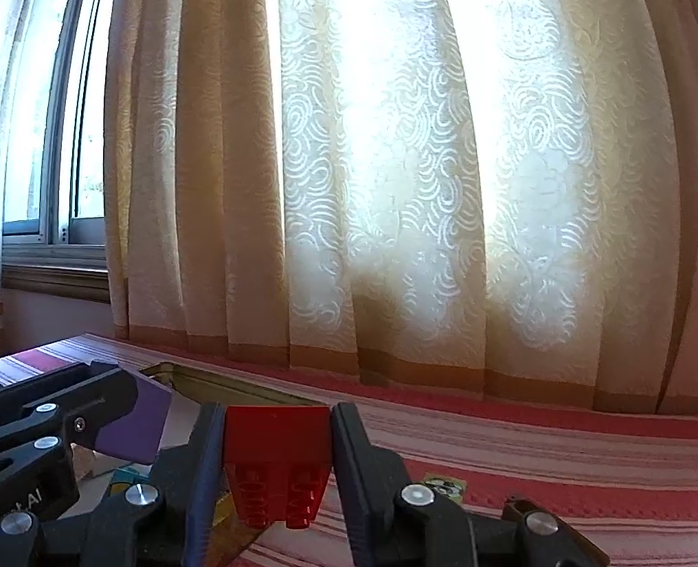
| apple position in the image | Not found. |
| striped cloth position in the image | column 580, row 519 |
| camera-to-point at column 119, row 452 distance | 14.3 centimeters. |
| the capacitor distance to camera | Not in the image. |
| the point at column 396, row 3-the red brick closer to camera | The red brick. |
